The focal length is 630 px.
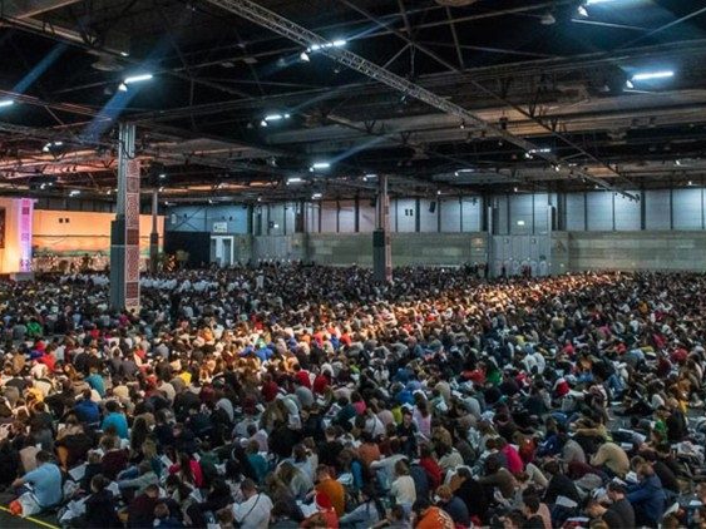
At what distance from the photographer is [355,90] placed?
16.9 meters

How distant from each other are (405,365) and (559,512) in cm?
714

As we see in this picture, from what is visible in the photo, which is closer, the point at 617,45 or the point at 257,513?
the point at 257,513

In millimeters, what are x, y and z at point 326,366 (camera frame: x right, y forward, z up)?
(-556, 13280, -2168)

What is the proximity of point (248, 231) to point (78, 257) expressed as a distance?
19.2 m

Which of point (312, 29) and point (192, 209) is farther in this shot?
point (192, 209)

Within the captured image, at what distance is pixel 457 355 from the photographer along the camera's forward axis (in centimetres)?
1418

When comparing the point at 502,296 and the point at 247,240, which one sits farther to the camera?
the point at 247,240

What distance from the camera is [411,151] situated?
1203 inches

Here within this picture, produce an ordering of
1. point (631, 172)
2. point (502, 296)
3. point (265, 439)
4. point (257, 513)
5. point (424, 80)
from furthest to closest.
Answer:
1. point (631, 172)
2. point (502, 296)
3. point (424, 80)
4. point (265, 439)
5. point (257, 513)

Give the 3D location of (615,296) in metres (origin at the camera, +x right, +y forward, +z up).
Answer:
(11.20, 26.63, -1.37)

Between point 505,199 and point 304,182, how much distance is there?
1902 cm

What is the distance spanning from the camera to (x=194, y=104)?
19431 millimetres

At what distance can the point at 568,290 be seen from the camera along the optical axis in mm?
31630

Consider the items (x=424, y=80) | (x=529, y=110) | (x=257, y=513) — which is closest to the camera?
(x=257, y=513)

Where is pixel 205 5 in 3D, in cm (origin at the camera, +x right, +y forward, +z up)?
(-320, 1358, 560)

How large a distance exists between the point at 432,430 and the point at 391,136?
17.6 metres

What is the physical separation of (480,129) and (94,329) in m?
14.9

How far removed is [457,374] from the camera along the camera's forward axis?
13499 mm

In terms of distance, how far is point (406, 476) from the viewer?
23.6ft

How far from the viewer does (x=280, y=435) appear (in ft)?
29.4

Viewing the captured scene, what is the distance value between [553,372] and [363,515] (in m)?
7.24

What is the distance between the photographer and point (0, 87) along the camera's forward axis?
17.5 m
